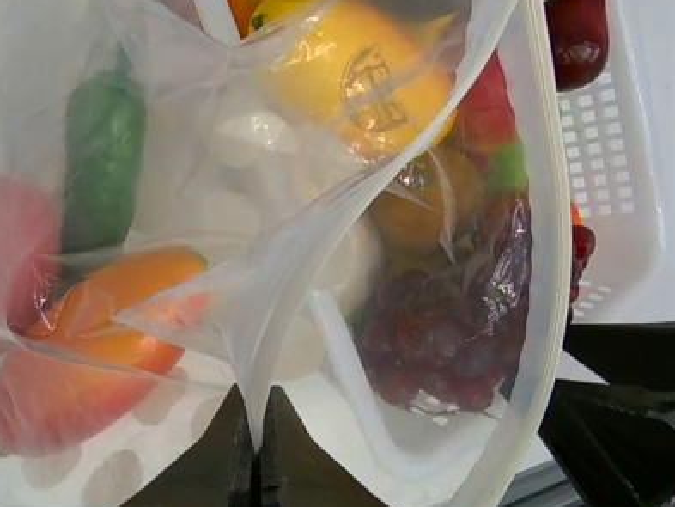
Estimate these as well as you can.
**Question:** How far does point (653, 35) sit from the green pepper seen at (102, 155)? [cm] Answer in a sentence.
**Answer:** The distance of the green pepper seen at (102, 155) from point (653, 35) is about 51.7 centimetres.

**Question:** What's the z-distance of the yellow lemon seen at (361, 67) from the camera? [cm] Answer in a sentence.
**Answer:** From where the picture was taken, the yellow lemon seen at (361, 67) is about 27.6 centimetres away.

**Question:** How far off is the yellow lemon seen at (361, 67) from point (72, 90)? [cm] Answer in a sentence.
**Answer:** Measured point to point, point (72, 90) and the yellow lemon seen at (361, 67) are 12.8 centimetres apart.

